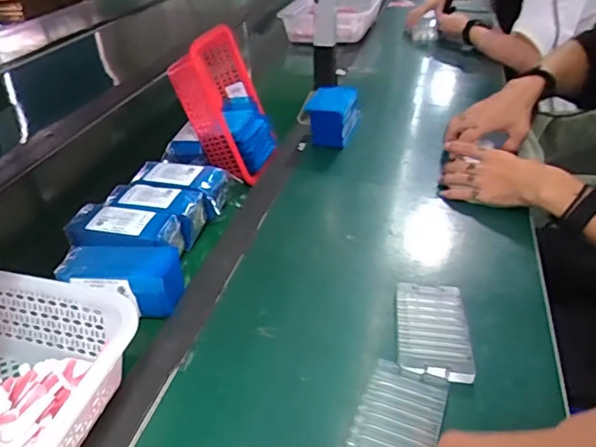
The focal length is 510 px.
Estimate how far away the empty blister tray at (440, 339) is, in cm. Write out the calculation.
Opposite edges: (450, 286), (450, 382)
True size: about 9.9 cm
Size in the image = 382 - 286 = 96 px
Depth = focal length * true size / size in the image = 510 * 9.9 / 96 = 52.6 cm
